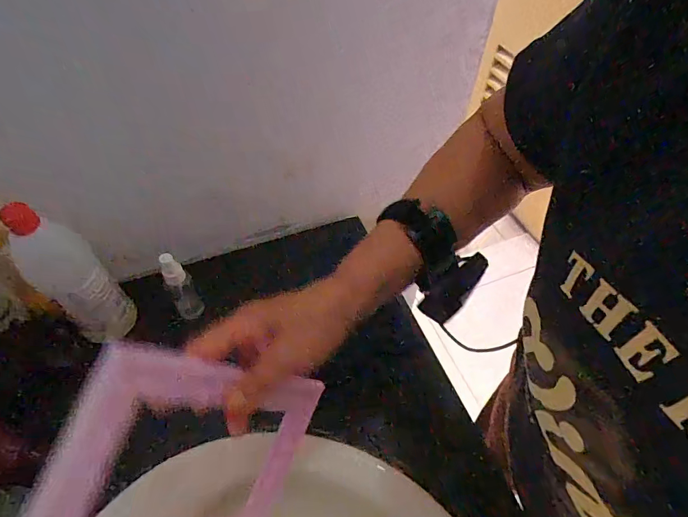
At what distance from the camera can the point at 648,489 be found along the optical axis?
17.1cm

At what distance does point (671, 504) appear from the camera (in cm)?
16.3

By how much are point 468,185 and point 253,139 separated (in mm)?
255

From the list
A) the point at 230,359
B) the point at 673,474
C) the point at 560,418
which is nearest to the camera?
the point at 673,474

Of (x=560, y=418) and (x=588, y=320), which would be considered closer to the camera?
(x=588, y=320)

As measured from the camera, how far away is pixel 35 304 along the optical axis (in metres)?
0.416

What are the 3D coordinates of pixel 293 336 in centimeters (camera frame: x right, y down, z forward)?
(-3.9, 6.0, 32.4)

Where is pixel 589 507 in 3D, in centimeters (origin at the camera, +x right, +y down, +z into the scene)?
(12.3, 12.5, 21.0)

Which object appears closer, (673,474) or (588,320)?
(673,474)

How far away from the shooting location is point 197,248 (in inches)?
22.84

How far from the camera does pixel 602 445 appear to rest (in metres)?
0.189

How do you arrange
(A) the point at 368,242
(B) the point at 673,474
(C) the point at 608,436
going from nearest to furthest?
1. (B) the point at 673,474
2. (C) the point at 608,436
3. (A) the point at 368,242

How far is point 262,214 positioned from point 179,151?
0.158 meters

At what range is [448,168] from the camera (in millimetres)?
383

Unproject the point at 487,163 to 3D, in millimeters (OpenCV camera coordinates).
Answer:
(126, -84, 370)

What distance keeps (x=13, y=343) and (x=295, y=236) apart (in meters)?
0.357

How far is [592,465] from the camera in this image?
19.8 centimetres

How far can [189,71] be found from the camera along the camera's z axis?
0.384 meters

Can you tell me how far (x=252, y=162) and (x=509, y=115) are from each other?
308 mm

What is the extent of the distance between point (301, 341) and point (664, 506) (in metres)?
0.229

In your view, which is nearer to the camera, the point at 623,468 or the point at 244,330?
the point at 623,468

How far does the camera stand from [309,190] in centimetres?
59.8

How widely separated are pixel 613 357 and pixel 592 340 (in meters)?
0.012
